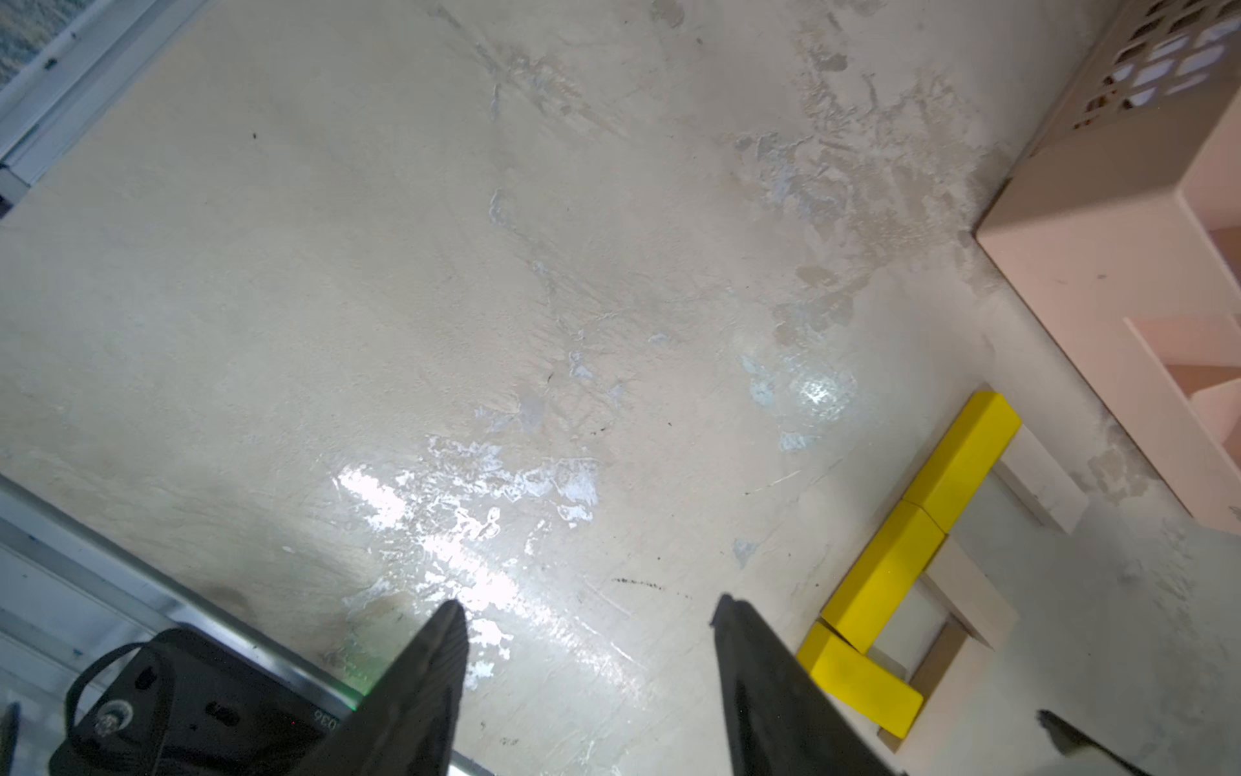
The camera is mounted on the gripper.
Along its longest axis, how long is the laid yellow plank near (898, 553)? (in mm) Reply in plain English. Somewhere around 91 mm.
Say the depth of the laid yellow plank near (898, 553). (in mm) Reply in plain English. Close to 274 mm.
